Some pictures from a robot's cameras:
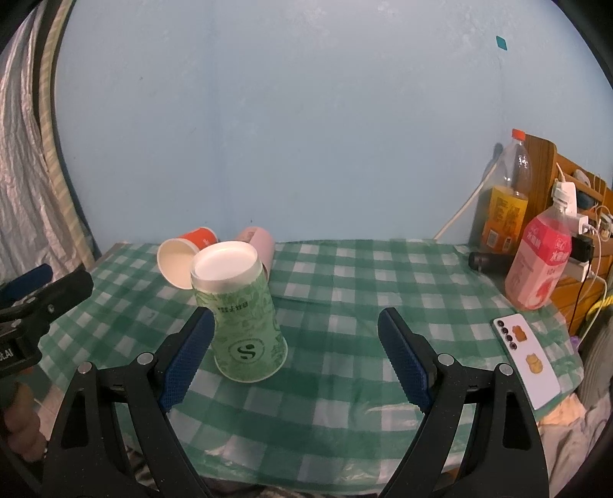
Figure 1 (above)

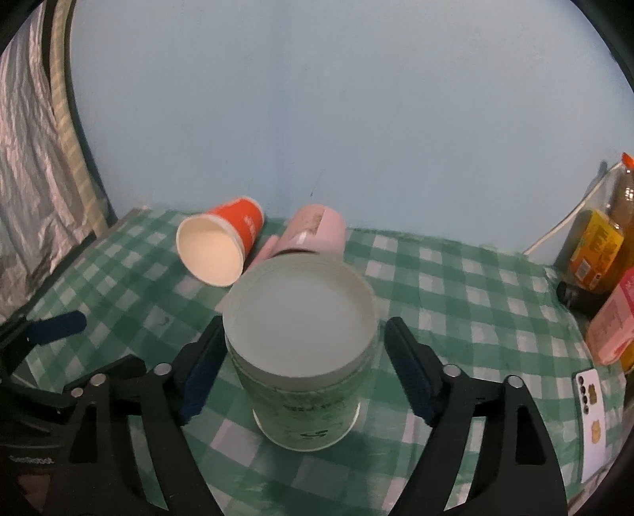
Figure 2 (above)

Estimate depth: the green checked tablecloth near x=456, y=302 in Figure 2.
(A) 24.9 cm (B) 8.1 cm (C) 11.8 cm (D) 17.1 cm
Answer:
A
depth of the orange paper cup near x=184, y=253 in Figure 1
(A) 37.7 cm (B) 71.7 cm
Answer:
A
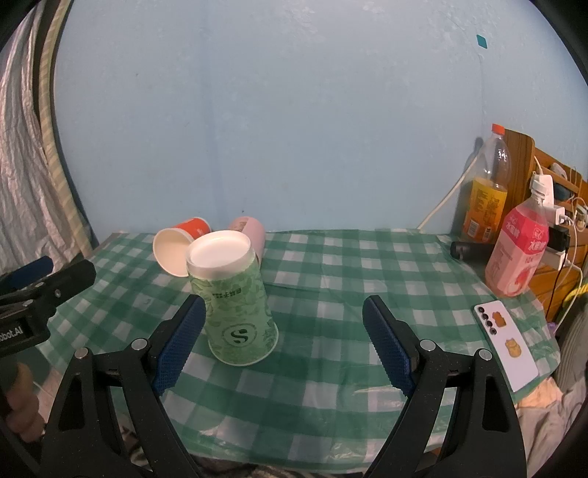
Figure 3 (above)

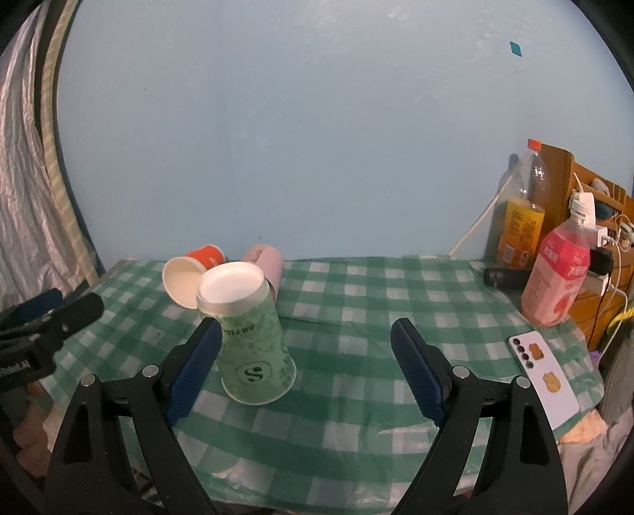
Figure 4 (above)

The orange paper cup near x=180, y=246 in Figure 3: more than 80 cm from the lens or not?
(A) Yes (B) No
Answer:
B
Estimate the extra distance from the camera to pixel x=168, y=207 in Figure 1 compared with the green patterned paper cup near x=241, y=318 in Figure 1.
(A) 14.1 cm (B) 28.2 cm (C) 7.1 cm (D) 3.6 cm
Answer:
B
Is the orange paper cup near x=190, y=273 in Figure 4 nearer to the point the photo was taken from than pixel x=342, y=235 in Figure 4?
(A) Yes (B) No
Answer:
A
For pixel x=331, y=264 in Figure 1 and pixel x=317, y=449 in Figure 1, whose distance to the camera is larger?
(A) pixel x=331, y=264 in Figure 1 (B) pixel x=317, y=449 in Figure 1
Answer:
A
